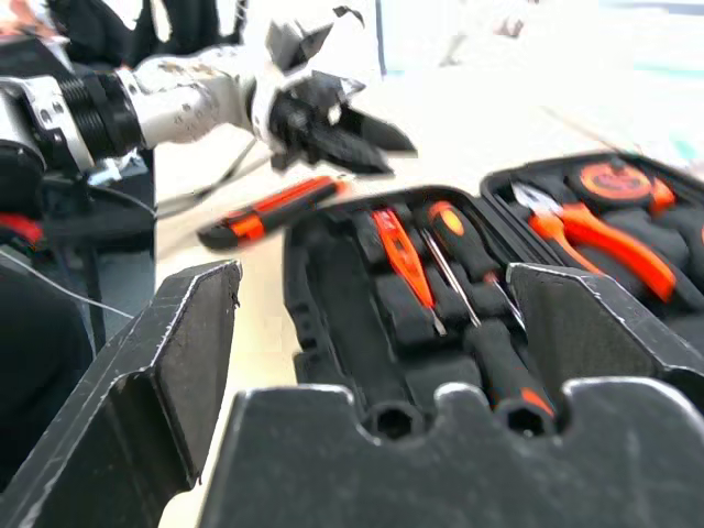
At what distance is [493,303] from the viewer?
0.787 ft

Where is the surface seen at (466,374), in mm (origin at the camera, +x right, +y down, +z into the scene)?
(56, 52, 203)

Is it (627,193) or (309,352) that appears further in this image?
(627,193)

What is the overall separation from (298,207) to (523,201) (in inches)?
6.97

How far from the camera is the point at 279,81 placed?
1.028 feet

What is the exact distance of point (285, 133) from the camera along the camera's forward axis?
1.070 ft

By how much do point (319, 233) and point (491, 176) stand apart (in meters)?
0.141

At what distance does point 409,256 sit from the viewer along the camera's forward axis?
0.278m

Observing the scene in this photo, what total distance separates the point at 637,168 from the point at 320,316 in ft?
0.880

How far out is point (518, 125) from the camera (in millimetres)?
482

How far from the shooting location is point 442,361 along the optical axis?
0.224m

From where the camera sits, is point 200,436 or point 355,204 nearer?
point 200,436

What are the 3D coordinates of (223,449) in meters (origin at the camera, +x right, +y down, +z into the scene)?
(-0.014, 0.021, 0.048)

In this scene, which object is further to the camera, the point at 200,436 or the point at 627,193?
the point at 627,193

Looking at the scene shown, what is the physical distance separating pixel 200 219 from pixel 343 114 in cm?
16.3

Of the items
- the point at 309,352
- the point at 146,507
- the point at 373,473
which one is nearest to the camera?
the point at 373,473

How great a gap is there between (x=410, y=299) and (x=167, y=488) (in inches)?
7.58

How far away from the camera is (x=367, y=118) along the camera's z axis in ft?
1.073

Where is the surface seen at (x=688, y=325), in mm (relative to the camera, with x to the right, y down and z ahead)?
(167, 30, 211)

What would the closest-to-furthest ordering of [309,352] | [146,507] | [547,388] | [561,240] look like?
[146,507] < [547,388] < [309,352] < [561,240]

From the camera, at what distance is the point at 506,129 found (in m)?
0.478

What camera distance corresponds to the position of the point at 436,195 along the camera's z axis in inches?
13.14
